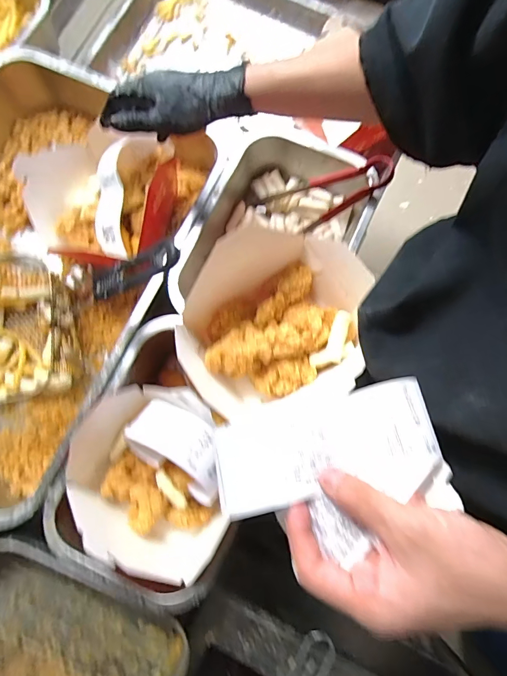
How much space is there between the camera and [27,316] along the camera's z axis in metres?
0.603

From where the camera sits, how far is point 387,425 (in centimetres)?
26.5

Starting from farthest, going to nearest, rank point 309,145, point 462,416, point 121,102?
1. point 309,145
2. point 121,102
3. point 462,416

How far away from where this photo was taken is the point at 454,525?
215mm

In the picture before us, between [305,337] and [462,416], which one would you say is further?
[305,337]

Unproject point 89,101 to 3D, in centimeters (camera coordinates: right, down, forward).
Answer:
(-26.4, -38.0, 63.1)

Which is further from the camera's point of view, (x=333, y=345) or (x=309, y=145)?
(x=309, y=145)

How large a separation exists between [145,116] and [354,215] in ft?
1.081

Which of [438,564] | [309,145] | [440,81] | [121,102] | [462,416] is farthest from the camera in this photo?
[309,145]

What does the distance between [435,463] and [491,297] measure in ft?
0.406

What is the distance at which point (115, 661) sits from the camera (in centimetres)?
48.2

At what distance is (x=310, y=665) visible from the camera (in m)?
0.485

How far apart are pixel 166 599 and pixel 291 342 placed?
32.0cm

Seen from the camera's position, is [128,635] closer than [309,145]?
Yes

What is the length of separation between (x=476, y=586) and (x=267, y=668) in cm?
43.1

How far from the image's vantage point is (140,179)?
57.4 centimetres

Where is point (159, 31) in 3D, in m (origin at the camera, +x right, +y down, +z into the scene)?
(-0.191, -0.620, 0.795)

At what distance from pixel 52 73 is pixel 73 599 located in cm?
74.6

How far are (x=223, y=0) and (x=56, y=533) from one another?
0.983m

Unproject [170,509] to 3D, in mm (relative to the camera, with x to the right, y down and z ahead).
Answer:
(-104, 216, 493)

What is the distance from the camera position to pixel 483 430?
25.0cm

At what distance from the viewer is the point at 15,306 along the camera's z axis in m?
0.602

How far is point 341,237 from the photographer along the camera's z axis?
0.614m
